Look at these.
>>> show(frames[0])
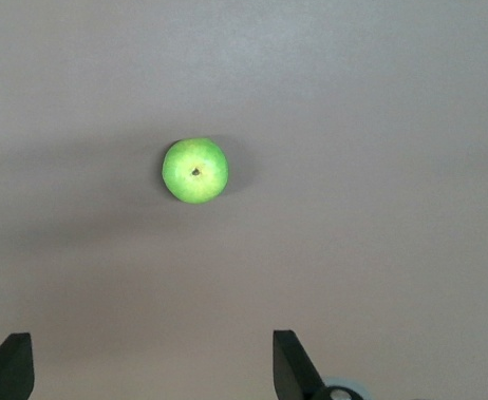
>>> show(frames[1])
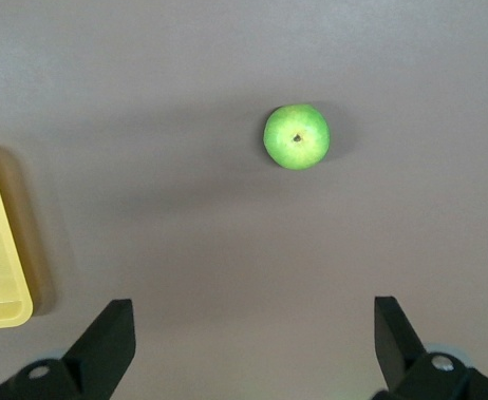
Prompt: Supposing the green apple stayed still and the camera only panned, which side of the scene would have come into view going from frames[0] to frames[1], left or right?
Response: left

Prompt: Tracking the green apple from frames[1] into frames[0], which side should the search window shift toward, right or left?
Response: left

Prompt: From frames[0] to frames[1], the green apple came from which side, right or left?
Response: left

